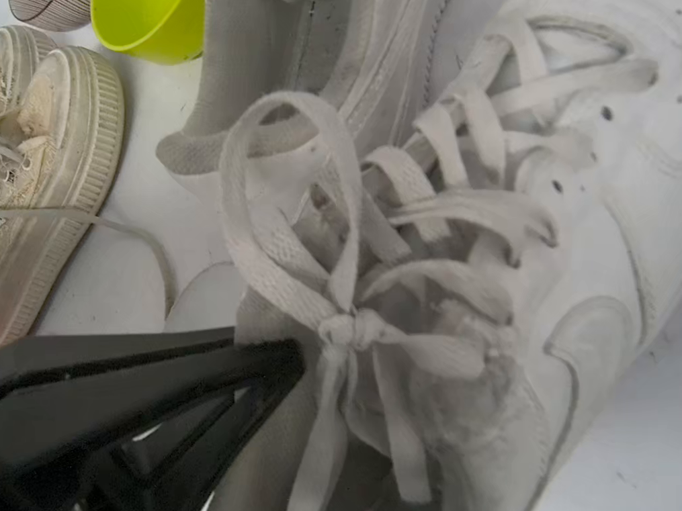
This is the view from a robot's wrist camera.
the spot at pixel [91, 216] z-depth ... 33.1 centimeters
depth of the spot at pixel [221, 15] ... 18.6 centimeters
farthest of the spot at pixel [0, 330] and the spot at pixel [144, 387] ... the spot at pixel [0, 330]
range to the spot at pixel [366, 111] ... 16.8 centimeters
dist the spot at pixel [91, 216] to the spot at pixel [192, 60] ... 13.3 centimeters
closer one (the spot at pixel [192, 60], the spot at pixel [189, 375]) ... the spot at pixel [189, 375]
